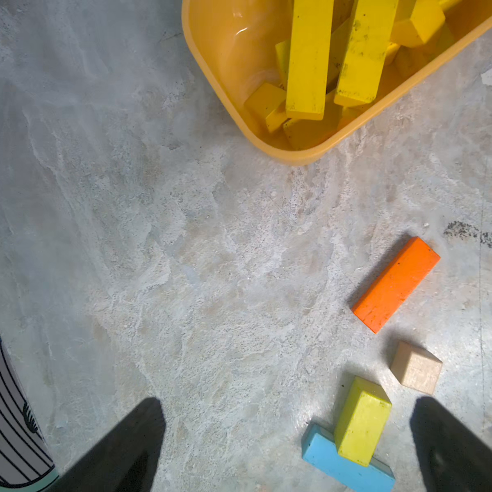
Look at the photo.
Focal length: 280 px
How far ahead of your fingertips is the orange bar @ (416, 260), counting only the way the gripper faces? Around 0.156 m
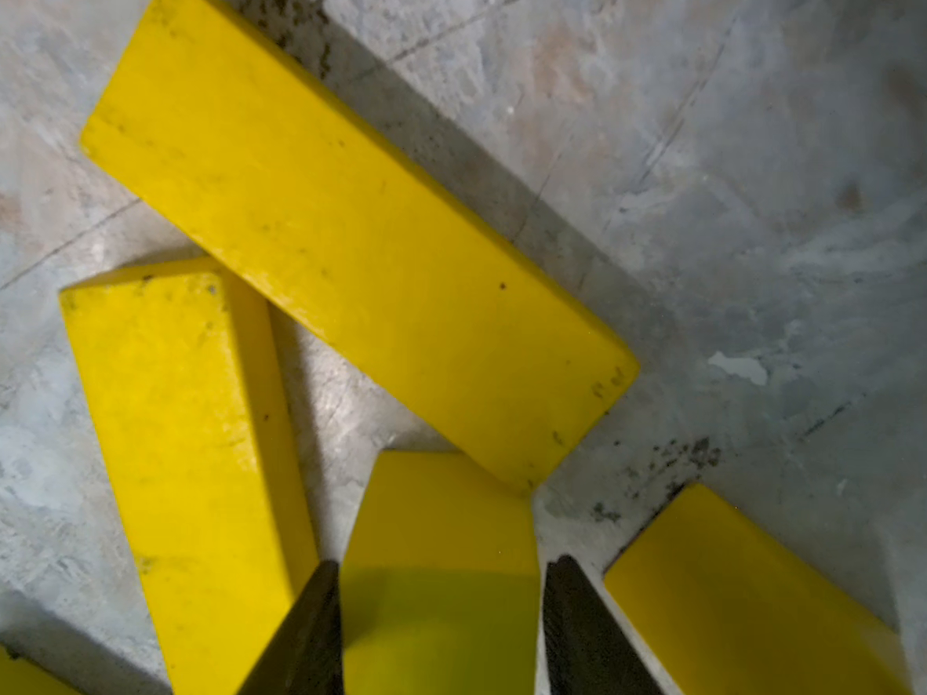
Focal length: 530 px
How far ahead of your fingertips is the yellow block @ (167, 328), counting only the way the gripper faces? Around 0.011 m
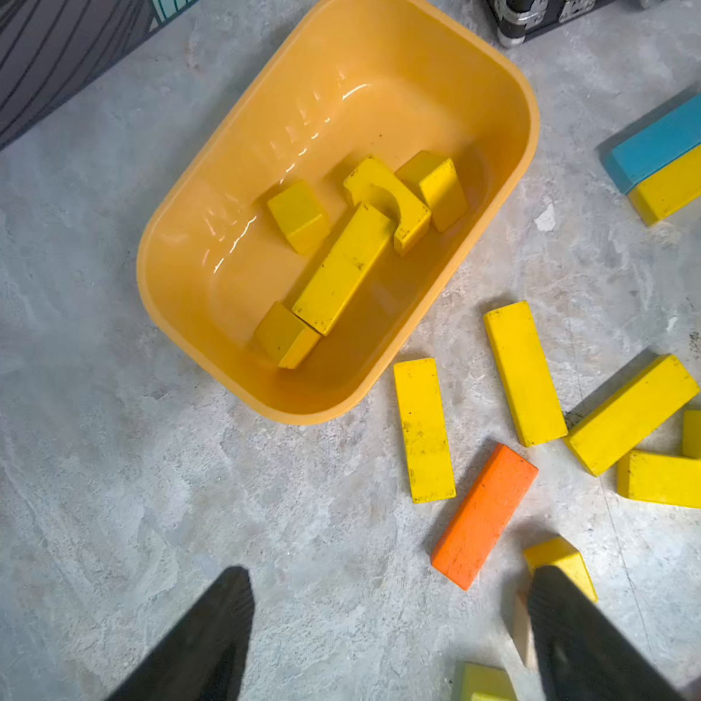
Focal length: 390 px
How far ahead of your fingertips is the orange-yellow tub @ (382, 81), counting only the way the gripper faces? Around 0.294 m
